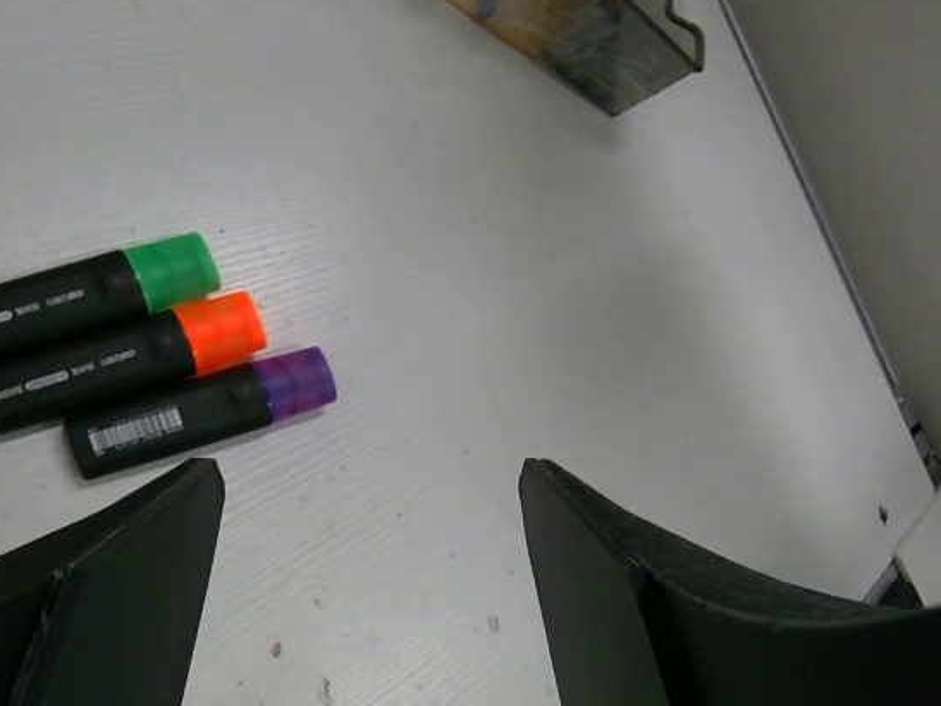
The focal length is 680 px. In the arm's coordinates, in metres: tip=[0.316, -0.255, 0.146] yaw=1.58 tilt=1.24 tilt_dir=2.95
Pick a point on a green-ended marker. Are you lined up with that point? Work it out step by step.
Green-ended marker: at (66, 298)
Where the gripper would land if it went straight down: (210, 529)
Gap right in the picture: about -0.062 m
Gap up in the picture: about 0.077 m
Picture right, in the arm's axes = (cos(yaw), sin(yaw)) = (cos(1.58), sin(1.58)) = (-0.009, 1.000)
Picture up, in the arm's axes = (-sin(yaw), cos(yaw)) = (-1.000, -0.009)
Move = gap right * picture right + gap up * picture up = -0.062 * (-0.009, 1.000) + 0.077 * (-1.000, -0.009) = (-0.076, -0.063) m
Goal = tip + move = (0.316, -0.255) + (-0.076, -0.063) = (0.240, -0.318) m
Length of the move = sqrt((-0.076)^2 + (-0.063)^2) = 0.099 m
Lined up (within 0.02 m)? 0.099 >= 0.02, so no
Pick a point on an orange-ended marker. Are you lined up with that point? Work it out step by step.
Orange-ended marker: at (123, 360)
Where the gripper would land if it went straight down: (210, 529)
Gap right in the picture: about -0.041 m
Gap up in the picture: about 0.057 m
Picture right, in the arm's axes = (cos(yaw), sin(yaw)) = (cos(1.58), sin(1.58)) = (-0.009, 1.000)
Picture up, in the arm's axes = (-sin(yaw), cos(yaw)) = (-1.000, -0.009)
Move = gap right * picture right + gap up * picture up = -0.041 * (-0.009, 1.000) + 0.057 * (-1.000, -0.009) = (-0.057, -0.042) m
Goal = tip + move = (0.316, -0.255) + (-0.057, -0.042) = (0.259, -0.297) m
Length of the move = sqrt((-0.057)^2 + (-0.042)^2) = 0.071 m
Lined up (within 0.02 m)? 0.071 >= 0.02, so no
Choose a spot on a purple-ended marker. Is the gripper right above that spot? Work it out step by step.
Purple-ended marker: at (202, 412)
Where the gripper would land if it went straight down: (210, 529)
Gap right in the picture: about -0.011 m
Gap up in the picture: about 0.042 m
Picture right, in the arm's axes = (cos(yaw), sin(yaw)) = (cos(1.58), sin(1.58)) = (-0.009, 1.000)
Picture up, in the arm's axes = (-sin(yaw), cos(yaw)) = (-1.000, -0.009)
Move = gap right * picture right + gap up * picture up = -0.011 * (-0.009, 1.000) + 0.042 * (-1.000, -0.009) = (-0.042, -0.011) m
Goal = tip + move = (0.316, -0.255) + (-0.042, -0.011) = (0.274, -0.266) m
Length of the move = sqrt((-0.042)^2 + (-0.011)^2) = 0.043 m
Lined up (within 0.02 m)? 0.043 >= 0.02, so no
